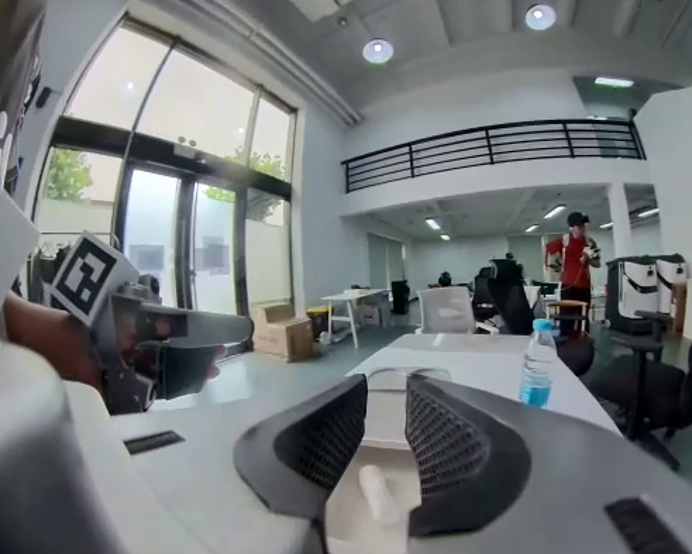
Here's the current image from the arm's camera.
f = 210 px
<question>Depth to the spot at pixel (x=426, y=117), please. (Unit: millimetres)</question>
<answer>3298</answer>
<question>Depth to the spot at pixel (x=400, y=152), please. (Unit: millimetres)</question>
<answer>3647</answer>
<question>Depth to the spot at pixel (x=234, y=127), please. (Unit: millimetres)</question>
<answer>2668</answer>
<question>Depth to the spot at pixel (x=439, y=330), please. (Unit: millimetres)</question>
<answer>1539</answer>
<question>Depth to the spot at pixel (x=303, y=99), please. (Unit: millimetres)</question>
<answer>3377</answer>
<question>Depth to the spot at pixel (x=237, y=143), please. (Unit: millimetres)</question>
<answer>2737</answer>
